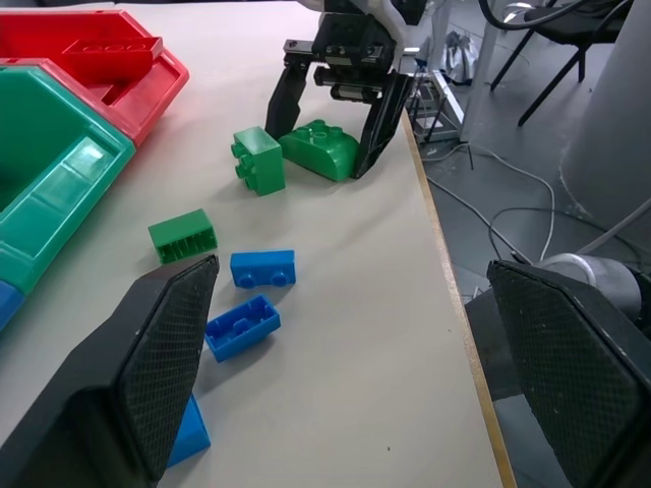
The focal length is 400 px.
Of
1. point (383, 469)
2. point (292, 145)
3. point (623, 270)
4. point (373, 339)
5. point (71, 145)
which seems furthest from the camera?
point (623, 270)

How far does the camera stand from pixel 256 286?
21.2 cm

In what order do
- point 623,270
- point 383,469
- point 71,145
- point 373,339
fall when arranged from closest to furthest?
1. point 383,469
2. point 373,339
3. point 71,145
4. point 623,270

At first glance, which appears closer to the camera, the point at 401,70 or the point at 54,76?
the point at 54,76

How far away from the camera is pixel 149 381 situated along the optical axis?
0.206 ft

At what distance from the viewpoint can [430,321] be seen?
0.630ft

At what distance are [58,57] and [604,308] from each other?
427 millimetres

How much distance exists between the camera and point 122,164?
10.10 inches

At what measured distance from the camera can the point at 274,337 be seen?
188 millimetres

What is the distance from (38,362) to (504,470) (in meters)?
0.201

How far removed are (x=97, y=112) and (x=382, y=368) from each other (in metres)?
0.233

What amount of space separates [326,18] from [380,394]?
0.794 feet

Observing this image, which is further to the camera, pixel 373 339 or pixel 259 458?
pixel 373 339

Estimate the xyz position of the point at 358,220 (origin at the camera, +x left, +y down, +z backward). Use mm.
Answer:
(-21, -16, -248)

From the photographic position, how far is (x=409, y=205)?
0.841 ft

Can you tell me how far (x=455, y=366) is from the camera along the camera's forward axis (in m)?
0.174

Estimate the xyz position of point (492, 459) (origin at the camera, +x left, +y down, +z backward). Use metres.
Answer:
(-0.062, 0.078, -0.146)

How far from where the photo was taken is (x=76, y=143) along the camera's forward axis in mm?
236

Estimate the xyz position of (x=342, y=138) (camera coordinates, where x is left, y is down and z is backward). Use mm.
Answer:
(-12, -73, -274)

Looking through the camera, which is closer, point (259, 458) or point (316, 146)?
point (259, 458)

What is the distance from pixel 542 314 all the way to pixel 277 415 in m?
0.116

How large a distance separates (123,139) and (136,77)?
0.275ft

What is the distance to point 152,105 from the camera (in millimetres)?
308
